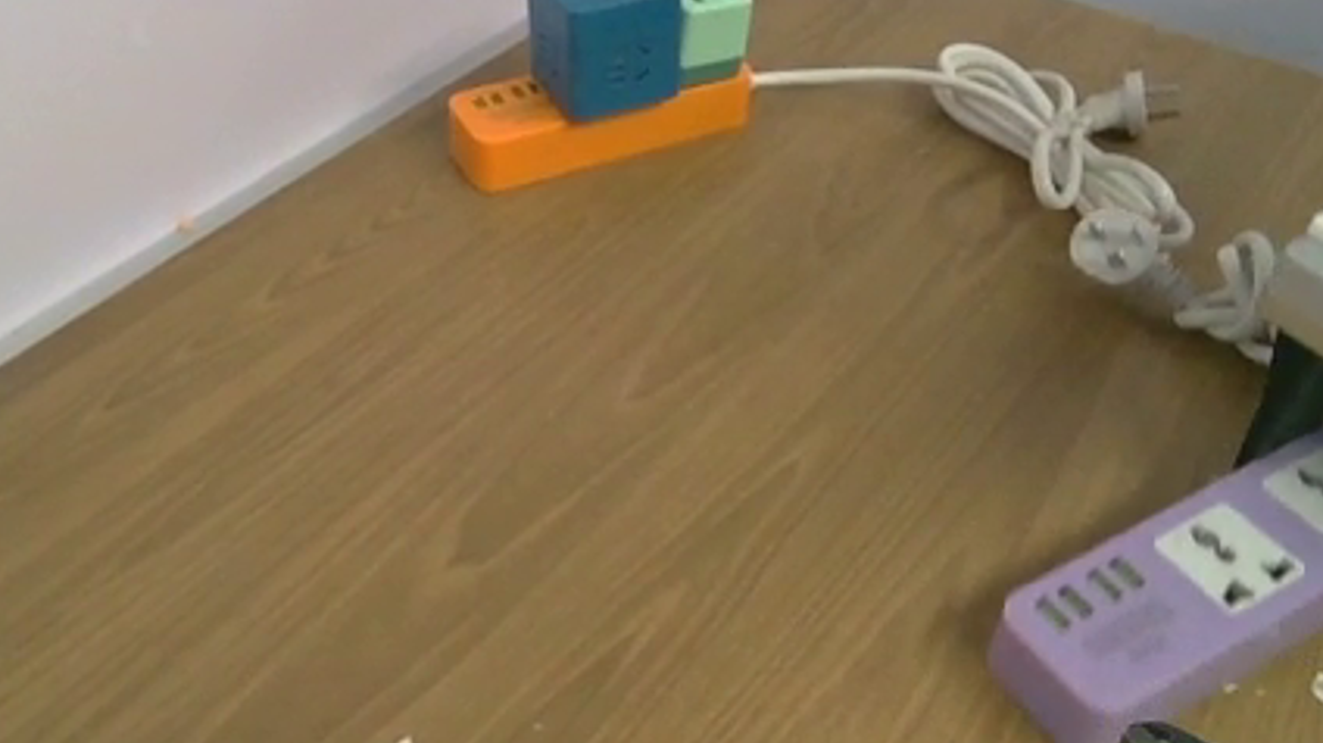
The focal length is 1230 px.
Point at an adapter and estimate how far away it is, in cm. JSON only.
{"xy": [1187, 600], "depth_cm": 39.0}
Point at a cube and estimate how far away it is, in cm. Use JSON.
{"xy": [606, 17], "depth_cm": 57.0}
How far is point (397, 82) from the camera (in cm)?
70.2
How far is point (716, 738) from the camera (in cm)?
40.0
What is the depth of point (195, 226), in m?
0.614
